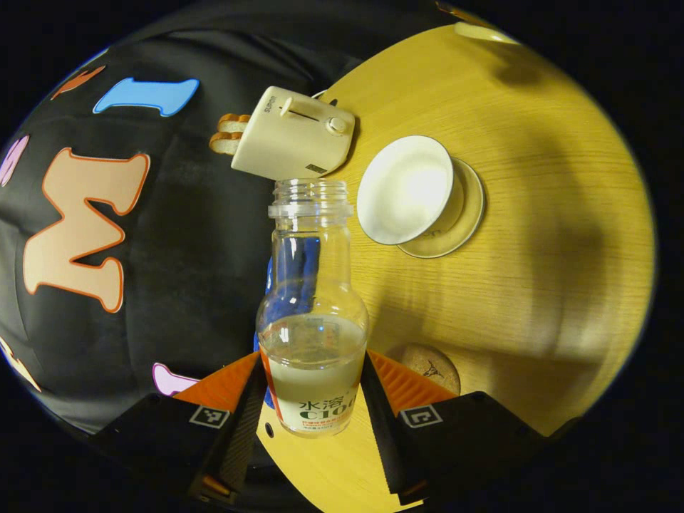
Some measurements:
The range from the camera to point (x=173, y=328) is 14.0 inches.
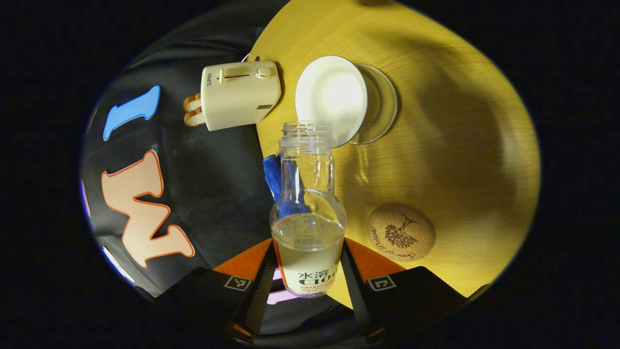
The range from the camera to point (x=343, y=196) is 8.9 inches.
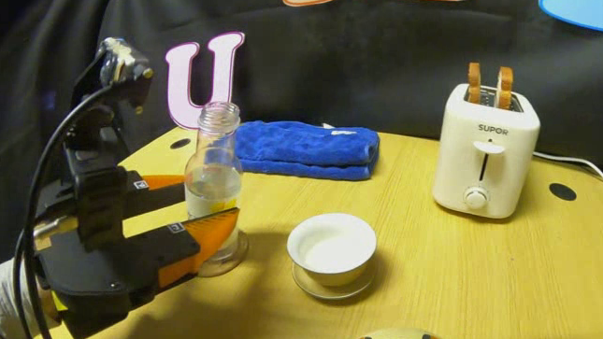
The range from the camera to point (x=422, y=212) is 15.5 inches.
